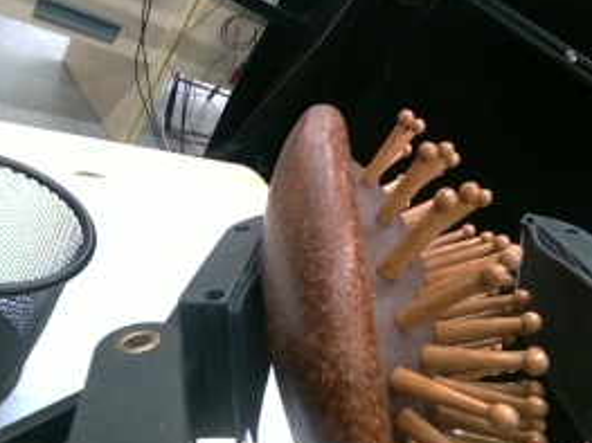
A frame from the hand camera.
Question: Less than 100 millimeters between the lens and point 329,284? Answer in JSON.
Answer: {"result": true}

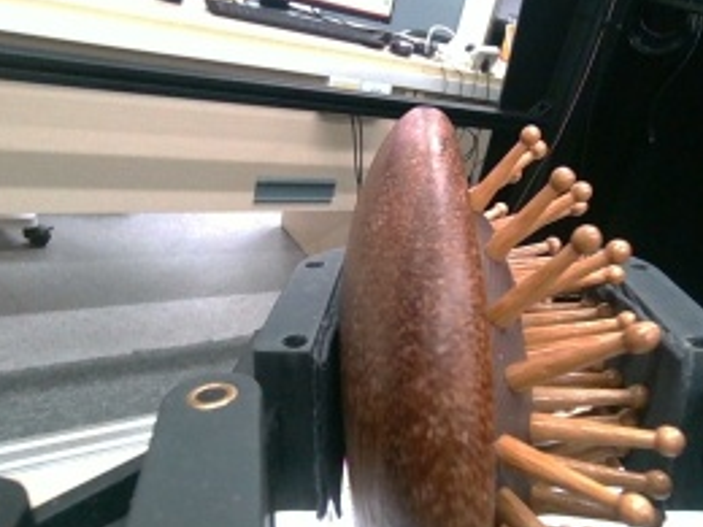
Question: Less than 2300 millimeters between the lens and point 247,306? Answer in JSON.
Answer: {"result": true}

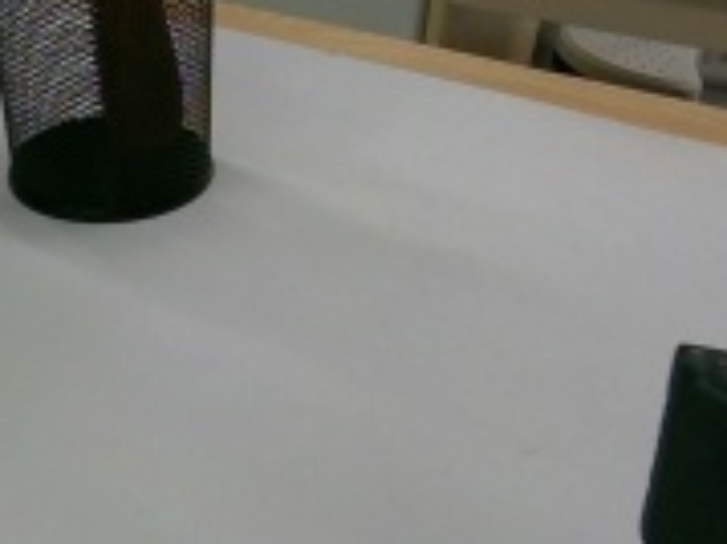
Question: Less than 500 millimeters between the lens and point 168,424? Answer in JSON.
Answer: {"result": true}

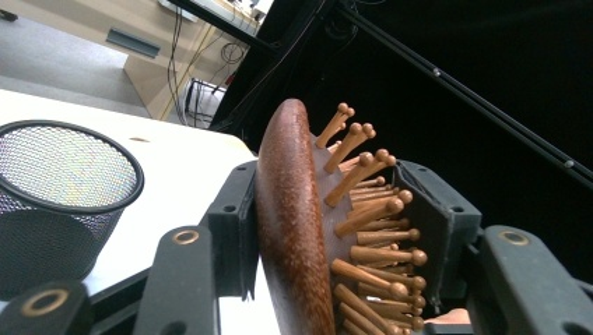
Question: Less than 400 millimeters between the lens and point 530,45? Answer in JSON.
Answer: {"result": false}

